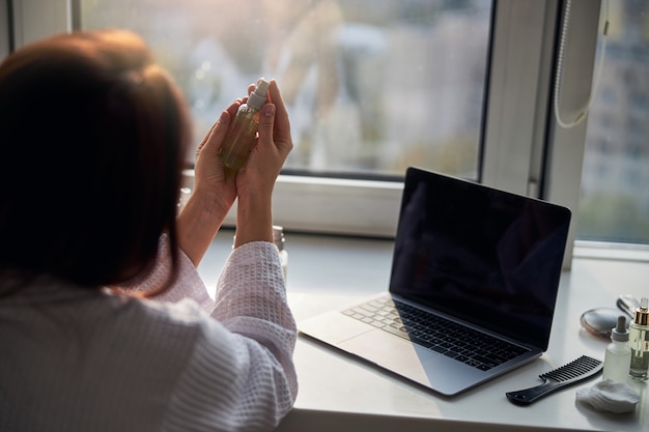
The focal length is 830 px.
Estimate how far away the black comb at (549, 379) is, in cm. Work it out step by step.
Edges: (510, 402), (600, 360)
Real span ≈ 12.4 cm
Span in pixels = √((600 - 510)² + (402 - 360)²) = 99 px
Depth = focal length · real span / span in pixels = 830 · 12.4 / 99 = 104.0 cm
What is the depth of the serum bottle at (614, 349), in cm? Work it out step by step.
Edges: (622, 315), (615, 381)
Real span ≈ 8.3 cm
Span in pixels = √((622 - 615)² + (381 - 315)²) = 66 px
Depth = focal length · real span / span in pixels = 830 · 8.3 / 66 = 104.4 cm
